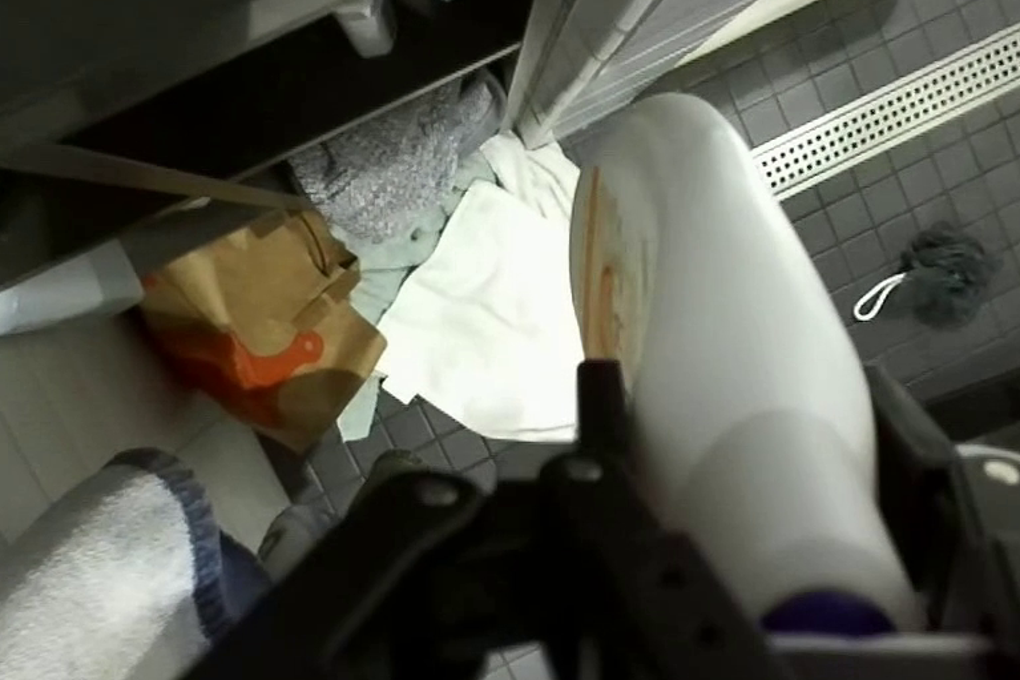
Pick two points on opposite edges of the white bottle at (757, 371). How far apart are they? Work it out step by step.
Physical span ≈ 3.6 cm
Opposite edges: (638, 424), (846, 332)
Apparent span = √((846 - 638)² + (424 - 332)²) = 227 px
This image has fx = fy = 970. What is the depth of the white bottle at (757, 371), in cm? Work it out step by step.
Distance from the camera = focal length × physical span / apparent span = 970 × 3.6 / 227 = 15.4 cm
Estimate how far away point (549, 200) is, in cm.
118.9
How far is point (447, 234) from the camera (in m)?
1.152
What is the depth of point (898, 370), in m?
1.290
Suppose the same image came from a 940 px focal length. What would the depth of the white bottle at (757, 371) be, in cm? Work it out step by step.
Distance from the camera = focal length × physical span / apparent span = 940 × 3.6 / 227 = 14.9 cm
